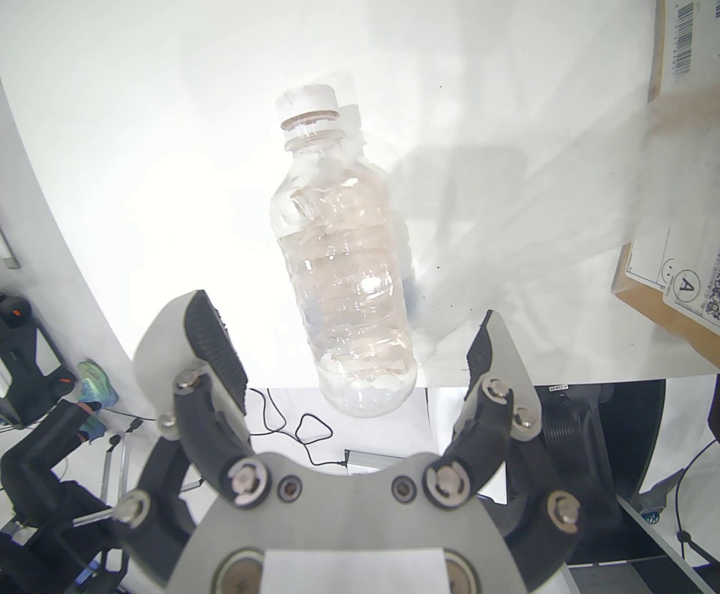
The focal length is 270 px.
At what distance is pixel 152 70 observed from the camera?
162 millimetres

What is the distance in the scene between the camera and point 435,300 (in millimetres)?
194

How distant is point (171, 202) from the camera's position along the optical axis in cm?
19.9

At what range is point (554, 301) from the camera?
0.178m

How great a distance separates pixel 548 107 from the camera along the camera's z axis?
135 mm

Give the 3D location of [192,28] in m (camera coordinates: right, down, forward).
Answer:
(-0.096, -0.165, 0.149)

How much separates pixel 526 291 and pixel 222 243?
0.223 metres

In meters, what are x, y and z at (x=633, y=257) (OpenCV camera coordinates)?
(0.176, -0.027, 0.155)

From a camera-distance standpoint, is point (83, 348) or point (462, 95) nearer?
point (462, 95)

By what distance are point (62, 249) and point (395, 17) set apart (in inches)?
58.49

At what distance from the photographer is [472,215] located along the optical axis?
0.166 m

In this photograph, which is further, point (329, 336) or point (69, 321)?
point (69, 321)

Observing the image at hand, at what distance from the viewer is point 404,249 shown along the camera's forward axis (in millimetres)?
183

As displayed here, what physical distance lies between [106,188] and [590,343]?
389 millimetres

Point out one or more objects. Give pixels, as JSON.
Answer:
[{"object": "clear plastic bottle", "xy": [337, 252]}]

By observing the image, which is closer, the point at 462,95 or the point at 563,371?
the point at 462,95

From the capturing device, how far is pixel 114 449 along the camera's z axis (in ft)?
4.696

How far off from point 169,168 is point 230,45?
0.091 m
